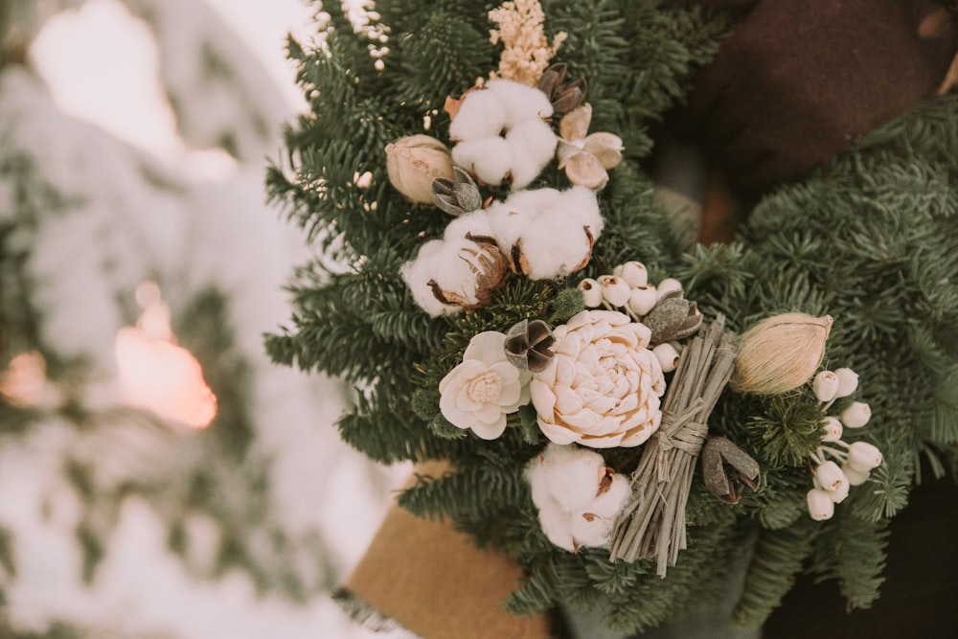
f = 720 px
[request] open gripper how much for the small white blossom at pixel (483,387)?
[reply] 0.047 m
[request] I need the width of the cream rose bloom at pixel (600,383).
[reply] 0.064 m
[request] Looking at this photo, what's the depth of the cotton boll at pixel (554,250)?
[reply] 0.345 m
